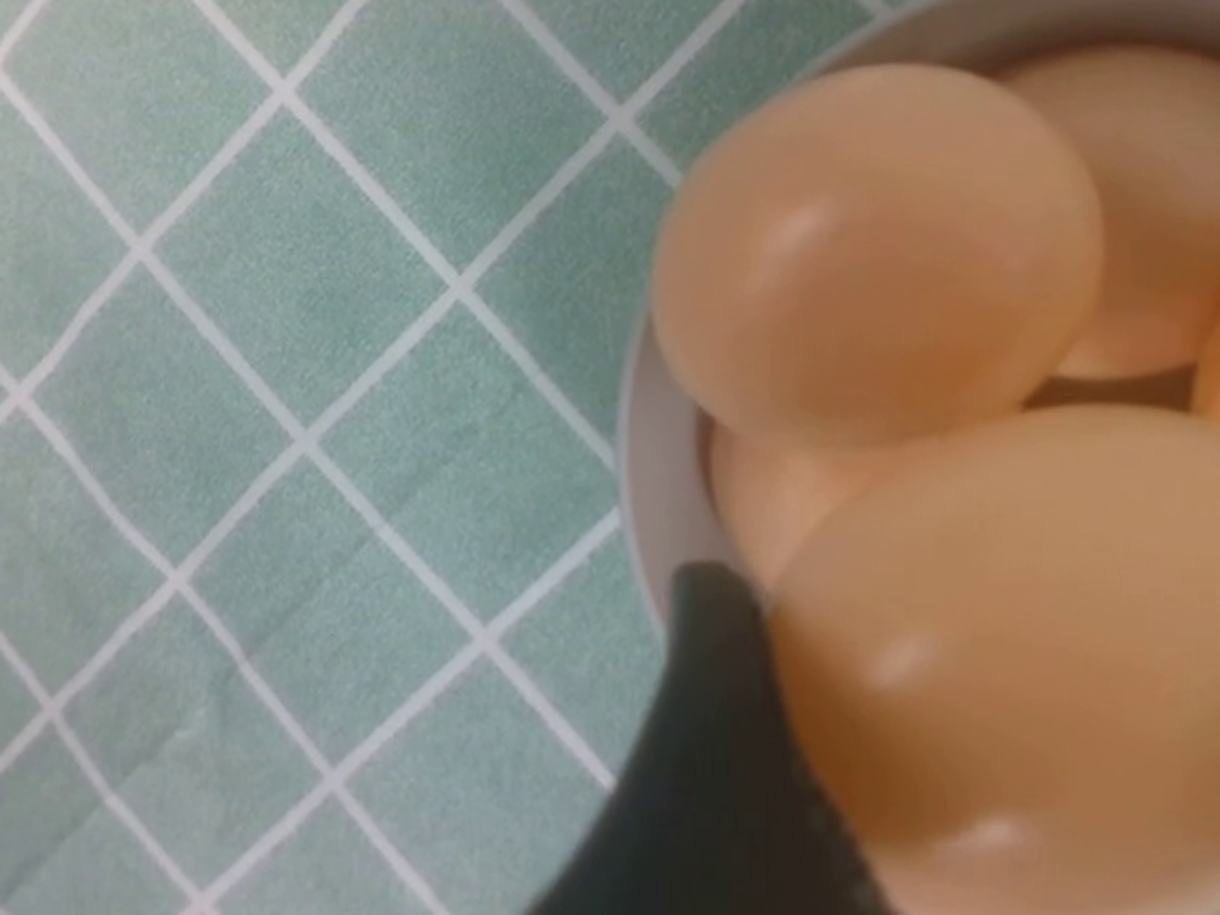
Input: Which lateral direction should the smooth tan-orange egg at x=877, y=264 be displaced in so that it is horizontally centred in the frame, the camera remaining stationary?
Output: Left
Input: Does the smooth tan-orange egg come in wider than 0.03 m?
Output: Yes
